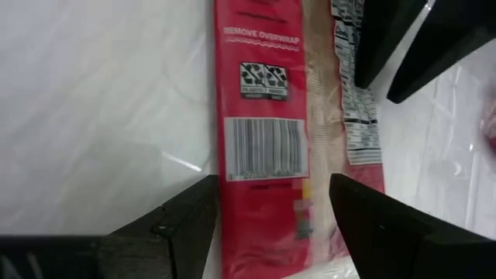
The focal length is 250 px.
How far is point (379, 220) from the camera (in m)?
0.07
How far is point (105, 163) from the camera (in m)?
0.09
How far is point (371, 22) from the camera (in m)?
0.14
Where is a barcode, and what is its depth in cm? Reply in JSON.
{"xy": [266, 140], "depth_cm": 11.5}
